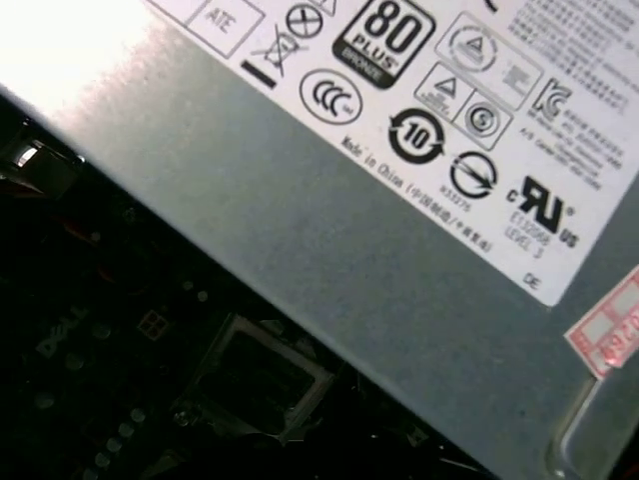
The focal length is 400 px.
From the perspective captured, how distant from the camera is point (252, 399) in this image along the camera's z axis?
0.177m

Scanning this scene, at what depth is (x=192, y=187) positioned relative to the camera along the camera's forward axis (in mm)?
44

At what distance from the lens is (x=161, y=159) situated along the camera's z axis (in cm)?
4.4

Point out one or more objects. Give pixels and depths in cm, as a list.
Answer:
- power supply [399, 199]: 4.6 cm

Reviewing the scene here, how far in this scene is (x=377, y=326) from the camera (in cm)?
4.4

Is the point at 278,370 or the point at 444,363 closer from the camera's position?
the point at 444,363

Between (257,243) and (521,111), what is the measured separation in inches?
1.44

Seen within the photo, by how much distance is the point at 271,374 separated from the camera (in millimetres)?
178

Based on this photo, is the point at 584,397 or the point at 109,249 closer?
the point at 584,397

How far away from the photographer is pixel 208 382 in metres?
0.175

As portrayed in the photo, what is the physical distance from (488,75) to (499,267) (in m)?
0.024

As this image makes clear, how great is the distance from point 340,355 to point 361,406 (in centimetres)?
14.9

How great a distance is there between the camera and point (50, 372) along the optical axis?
170 mm

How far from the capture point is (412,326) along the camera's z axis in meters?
0.045

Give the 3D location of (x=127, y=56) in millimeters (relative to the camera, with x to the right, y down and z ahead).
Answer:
(-22, -22, 45)

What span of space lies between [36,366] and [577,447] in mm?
200

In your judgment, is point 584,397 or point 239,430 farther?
point 239,430

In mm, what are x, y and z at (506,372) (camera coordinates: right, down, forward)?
(21, 15, 45)
